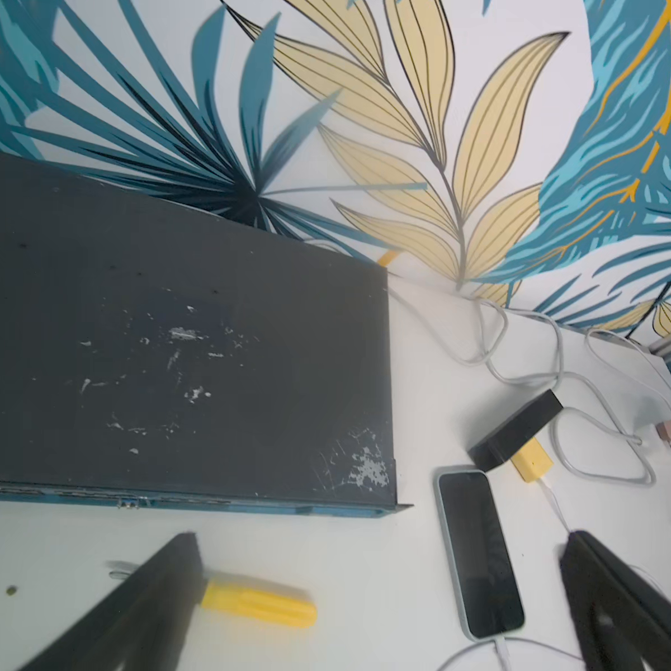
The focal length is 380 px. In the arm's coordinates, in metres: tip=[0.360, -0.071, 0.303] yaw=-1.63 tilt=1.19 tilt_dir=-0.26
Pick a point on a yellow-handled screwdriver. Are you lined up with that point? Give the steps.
Yellow-handled screwdriver: pixel (226, 597)
Going straight down, the gripper lands at: (223, 620)
Offset right in the picture ~ -0.004 m
Offset up in the picture ~ 0.013 m
Picture right, in the arm's axes = (cos(yaw), sin(yaw)) = (cos(-1.63), sin(-1.63)) = (-0.059, -0.998)
Picture up, in the arm's axes = (-sin(yaw), cos(yaw)) = (0.998, -0.059)
Move = offset right * picture right + offset up * picture up = -0.004 * (-0.059, -0.998) + 0.013 * (0.998, -0.059) = (0.013, 0.003) m
Goal = tip + move = (0.360, -0.071) + (0.013, 0.003) = (0.373, -0.068) m
Distance to move = sqrt(0.013**2 + 0.003**2) = 0.013 m
Lined up (within 0.02 m)? 0.013 < 0.02, so yes
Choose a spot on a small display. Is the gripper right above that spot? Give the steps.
Small display: pixel (494, 616)
Going straight down, the gripper lands at: (223, 620)
Offset right in the picture ~ 0.254 m
Offset up in the picture ~ 0.007 m
Picture right, in the arm's axes = (cos(yaw), sin(yaw)) = (cos(-1.63), sin(-1.63)) = (-0.059, -0.998)
Picture up, in the arm's axes = (-sin(yaw), cos(yaw)) = (0.998, -0.059)
Move = offset right * picture right + offset up * picture up = 0.254 * (-0.059, -0.998) + 0.007 * (0.998, -0.059) = (-0.008, -0.254) m
Goal = tip + move = (0.360, -0.071) + (-0.008, -0.254) = (0.352, -0.325) m
Distance to move = sqrt((-0.008)**2 + (-0.254)**2) = 0.254 m
Lined up (within 0.02 m)? 0.254 >= 0.02, so no
